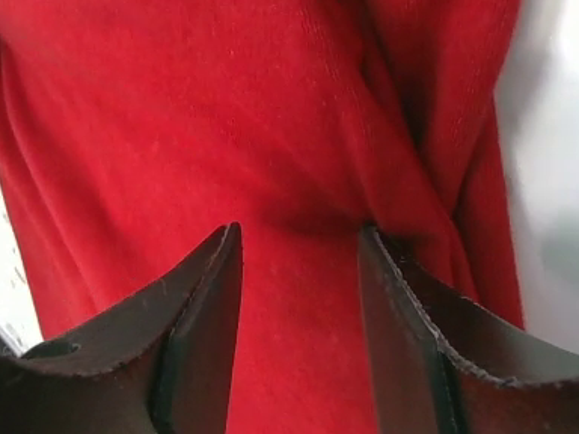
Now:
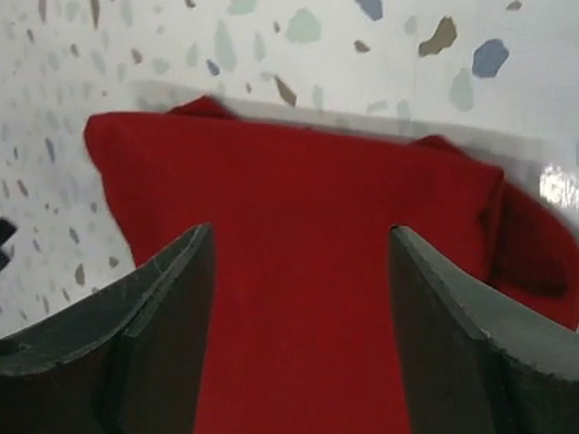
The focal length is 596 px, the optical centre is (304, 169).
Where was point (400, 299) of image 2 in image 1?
on the gripper
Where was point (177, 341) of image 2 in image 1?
on the gripper
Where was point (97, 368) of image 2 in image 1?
on the gripper
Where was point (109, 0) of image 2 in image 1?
out of view
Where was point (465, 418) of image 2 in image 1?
on the gripper
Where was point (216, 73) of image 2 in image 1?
out of view
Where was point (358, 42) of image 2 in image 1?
out of view
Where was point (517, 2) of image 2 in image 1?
out of view
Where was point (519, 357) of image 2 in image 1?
on the gripper
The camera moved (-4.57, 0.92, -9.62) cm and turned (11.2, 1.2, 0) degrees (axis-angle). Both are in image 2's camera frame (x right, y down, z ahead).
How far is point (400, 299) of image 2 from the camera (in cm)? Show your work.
In image 1: it moves with the camera, so can't triangulate
Depth ≈ 13.2 cm
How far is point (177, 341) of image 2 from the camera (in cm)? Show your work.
In image 1: it moves with the camera, so can't triangulate
Depth ≈ 10.6 cm
